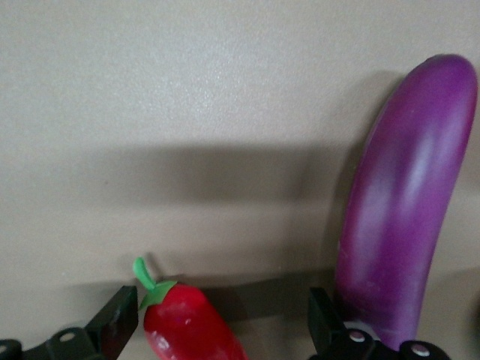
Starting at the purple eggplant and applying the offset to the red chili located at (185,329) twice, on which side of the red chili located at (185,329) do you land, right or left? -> left
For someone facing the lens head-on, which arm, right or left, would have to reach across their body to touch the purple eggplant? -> right
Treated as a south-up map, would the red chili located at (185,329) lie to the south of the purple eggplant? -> no
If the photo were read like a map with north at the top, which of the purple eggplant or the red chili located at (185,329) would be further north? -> the purple eggplant
